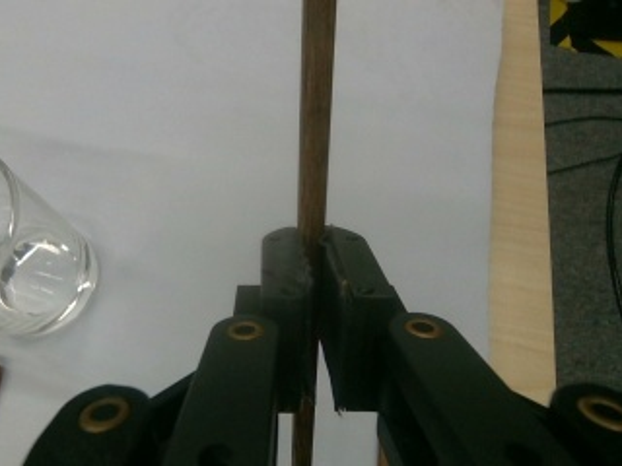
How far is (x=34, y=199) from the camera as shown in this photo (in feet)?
0.57

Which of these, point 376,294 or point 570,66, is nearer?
point 376,294

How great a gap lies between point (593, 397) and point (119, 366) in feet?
0.69

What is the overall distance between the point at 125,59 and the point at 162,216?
127mm

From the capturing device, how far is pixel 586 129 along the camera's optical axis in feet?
3.77

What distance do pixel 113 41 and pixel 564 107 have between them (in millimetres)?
1209

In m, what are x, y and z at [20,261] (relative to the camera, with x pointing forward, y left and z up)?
(0.154, 0.113, -0.011)

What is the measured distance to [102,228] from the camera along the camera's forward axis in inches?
9.37

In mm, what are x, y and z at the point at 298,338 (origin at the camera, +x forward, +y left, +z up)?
(76, 2, -19)

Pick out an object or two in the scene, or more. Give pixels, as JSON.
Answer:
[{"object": "stick", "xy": [317, 117]}]

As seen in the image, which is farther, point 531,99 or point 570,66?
point 570,66

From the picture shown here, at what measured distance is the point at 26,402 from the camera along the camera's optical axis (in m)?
0.20

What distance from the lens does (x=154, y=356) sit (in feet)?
0.70

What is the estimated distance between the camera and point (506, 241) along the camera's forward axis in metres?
0.26

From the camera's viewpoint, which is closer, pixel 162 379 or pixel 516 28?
pixel 162 379

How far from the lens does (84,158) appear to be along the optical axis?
255 mm

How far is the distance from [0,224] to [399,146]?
229 mm

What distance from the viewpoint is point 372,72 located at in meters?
0.28
